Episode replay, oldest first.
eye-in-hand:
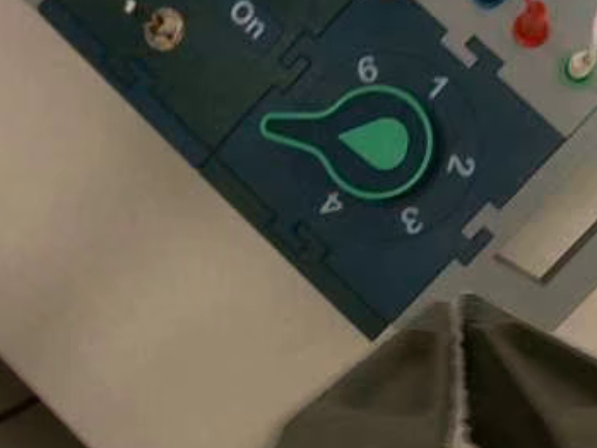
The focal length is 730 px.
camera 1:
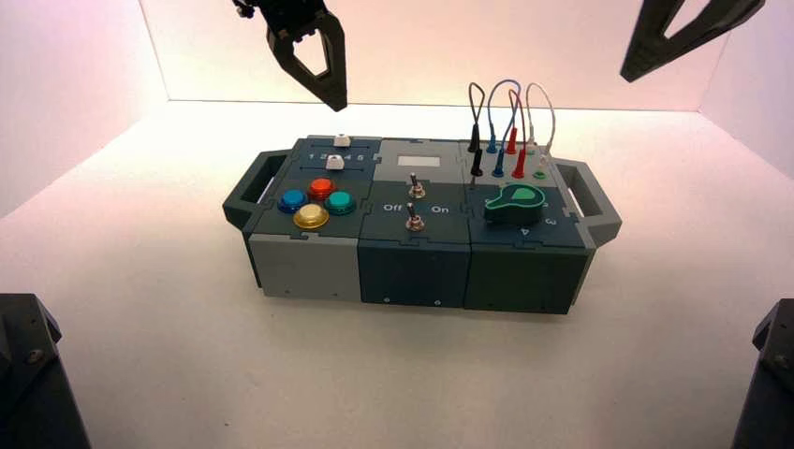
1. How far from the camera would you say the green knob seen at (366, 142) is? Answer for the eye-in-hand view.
27 cm
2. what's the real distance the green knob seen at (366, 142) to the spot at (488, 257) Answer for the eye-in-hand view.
6 cm
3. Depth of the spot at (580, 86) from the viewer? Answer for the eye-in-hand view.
26 cm
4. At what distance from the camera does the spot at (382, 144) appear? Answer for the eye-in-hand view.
27 cm
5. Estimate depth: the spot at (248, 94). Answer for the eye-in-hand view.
30 cm
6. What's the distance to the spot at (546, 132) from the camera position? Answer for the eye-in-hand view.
26 cm
